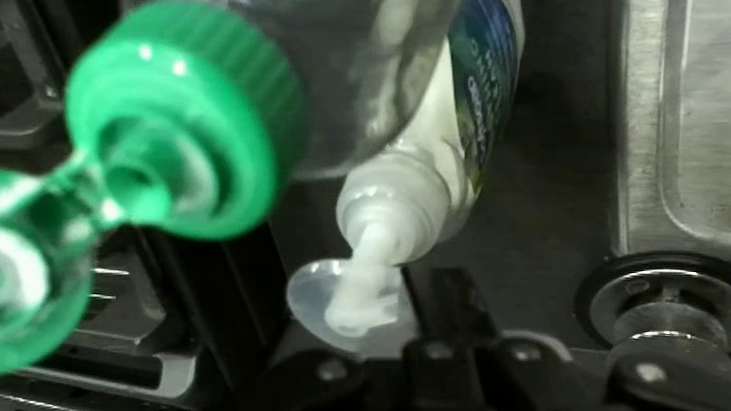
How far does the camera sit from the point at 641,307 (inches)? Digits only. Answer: 13.8
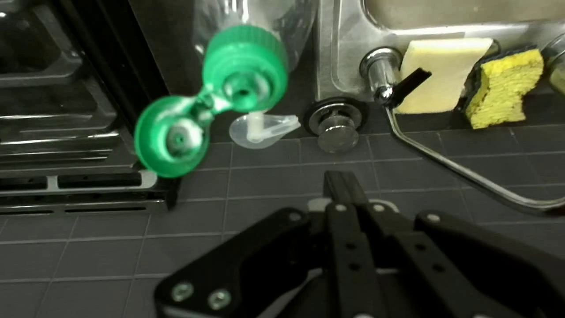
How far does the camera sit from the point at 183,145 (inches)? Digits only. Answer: 4.5
